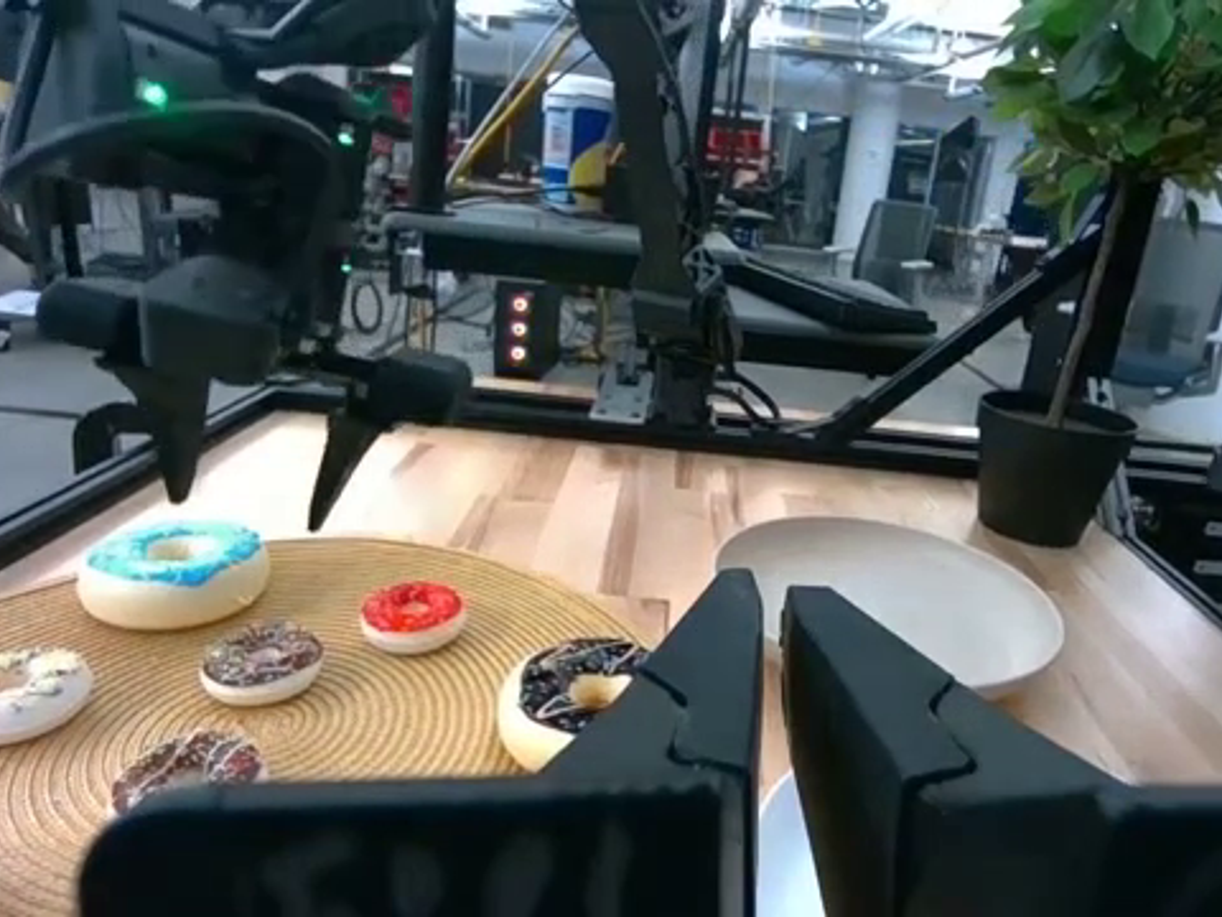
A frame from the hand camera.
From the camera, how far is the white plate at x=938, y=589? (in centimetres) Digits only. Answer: 55.8
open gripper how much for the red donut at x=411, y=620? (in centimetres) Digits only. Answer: 5.2
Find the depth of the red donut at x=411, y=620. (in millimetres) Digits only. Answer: 430
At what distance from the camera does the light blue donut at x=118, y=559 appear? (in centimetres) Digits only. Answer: 42.9
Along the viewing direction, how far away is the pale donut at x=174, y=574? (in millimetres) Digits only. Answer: 423
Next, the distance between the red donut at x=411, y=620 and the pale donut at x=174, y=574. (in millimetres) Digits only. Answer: 124
